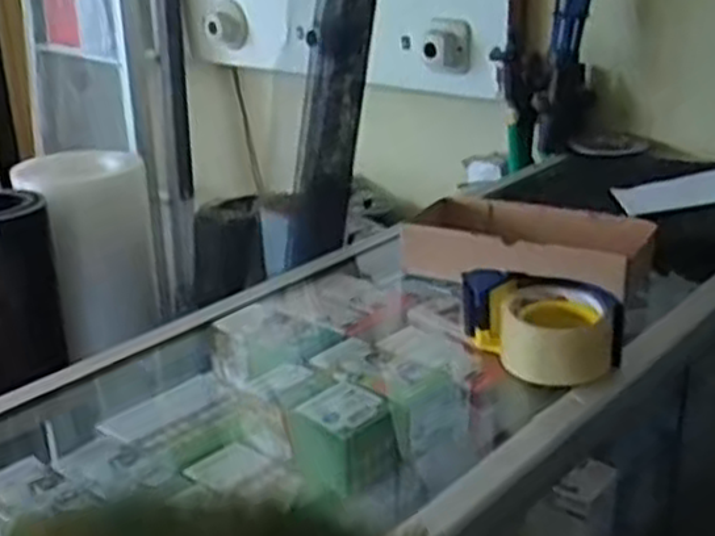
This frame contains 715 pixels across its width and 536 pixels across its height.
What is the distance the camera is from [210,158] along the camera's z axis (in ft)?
7.58

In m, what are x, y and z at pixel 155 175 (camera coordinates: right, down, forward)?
(-0.482, -0.221, 2.222)

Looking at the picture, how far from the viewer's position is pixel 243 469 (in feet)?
2.65

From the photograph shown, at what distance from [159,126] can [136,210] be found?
0.41 m

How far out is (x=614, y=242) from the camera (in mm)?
1025

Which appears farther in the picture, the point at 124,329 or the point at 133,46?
the point at 133,46

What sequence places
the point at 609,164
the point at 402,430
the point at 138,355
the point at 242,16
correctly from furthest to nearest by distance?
the point at 242,16
the point at 609,164
the point at 138,355
the point at 402,430

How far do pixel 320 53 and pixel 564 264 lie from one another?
1.570 feet

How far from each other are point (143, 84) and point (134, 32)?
12.0cm

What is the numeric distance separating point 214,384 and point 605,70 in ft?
3.29

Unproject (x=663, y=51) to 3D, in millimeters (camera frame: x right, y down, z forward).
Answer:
(500, -354, 1538)

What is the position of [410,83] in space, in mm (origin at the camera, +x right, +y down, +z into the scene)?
(102, -353, 1790)

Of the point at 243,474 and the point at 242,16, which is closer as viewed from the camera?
the point at 243,474

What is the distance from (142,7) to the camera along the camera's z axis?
2.14 m

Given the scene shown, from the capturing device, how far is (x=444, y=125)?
176.6cm

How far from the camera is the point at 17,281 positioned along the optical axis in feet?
5.25

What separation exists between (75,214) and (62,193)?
0.05m

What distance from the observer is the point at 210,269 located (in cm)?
164.9

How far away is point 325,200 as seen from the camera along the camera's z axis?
1.25 metres

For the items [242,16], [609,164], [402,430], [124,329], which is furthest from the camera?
[242,16]

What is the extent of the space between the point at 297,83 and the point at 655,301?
55.0cm

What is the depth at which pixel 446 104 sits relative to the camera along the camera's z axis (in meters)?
1.75

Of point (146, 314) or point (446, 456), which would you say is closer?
point (446, 456)
